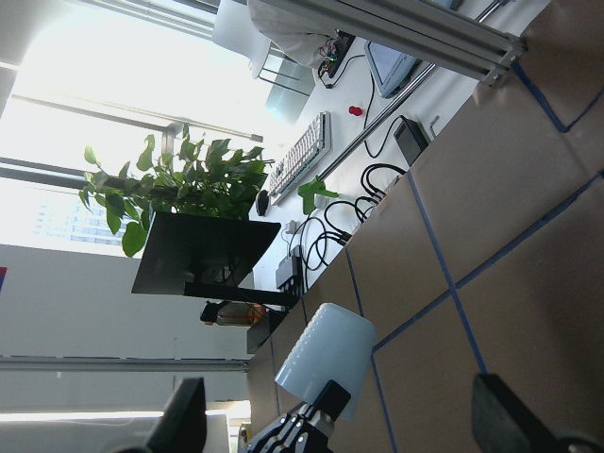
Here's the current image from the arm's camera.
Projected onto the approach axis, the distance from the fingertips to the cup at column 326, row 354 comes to 260 mm.
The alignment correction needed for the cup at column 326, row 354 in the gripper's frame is 9 mm right and 96 mm down.
